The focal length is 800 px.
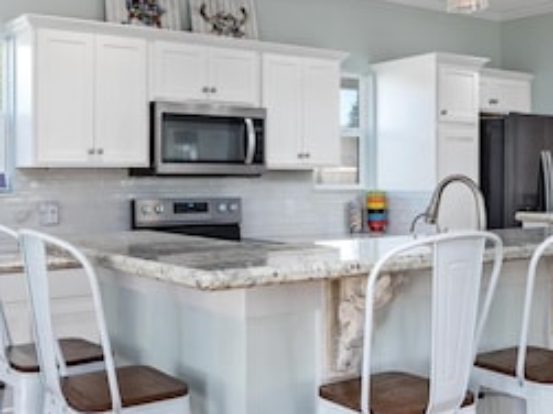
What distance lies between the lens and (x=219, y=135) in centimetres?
468

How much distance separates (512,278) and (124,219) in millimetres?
2627

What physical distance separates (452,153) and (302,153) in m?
1.22

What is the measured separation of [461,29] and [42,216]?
3.86 metres

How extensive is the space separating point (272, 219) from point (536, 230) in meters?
2.22

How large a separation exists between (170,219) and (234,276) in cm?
301

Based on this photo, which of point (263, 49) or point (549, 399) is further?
point (263, 49)

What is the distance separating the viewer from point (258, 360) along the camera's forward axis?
6.38ft

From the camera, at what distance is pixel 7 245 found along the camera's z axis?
3935 mm

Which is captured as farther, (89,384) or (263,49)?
(263,49)

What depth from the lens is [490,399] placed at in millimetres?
2535

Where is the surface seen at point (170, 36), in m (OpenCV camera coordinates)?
(-0.60, -0.96, 4.48)

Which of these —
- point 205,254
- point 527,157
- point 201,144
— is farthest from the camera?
point 527,157

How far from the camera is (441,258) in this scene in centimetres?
172

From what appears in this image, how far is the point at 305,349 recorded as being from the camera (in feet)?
6.65

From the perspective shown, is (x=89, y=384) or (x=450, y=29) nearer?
(x=89, y=384)

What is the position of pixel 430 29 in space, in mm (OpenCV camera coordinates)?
(1211, -1396, 6291)

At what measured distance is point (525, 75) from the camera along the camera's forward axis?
6.39 m

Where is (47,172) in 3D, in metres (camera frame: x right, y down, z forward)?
(-1.26, -0.19, 4.35)

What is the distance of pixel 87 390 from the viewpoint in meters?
1.91

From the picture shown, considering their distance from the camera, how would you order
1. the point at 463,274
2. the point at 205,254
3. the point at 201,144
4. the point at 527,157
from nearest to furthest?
the point at 463,274, the point at 205,254, the point at 201,144, the point at 527,157

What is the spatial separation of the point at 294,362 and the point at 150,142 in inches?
105

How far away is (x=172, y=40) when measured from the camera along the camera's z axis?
14.7ft
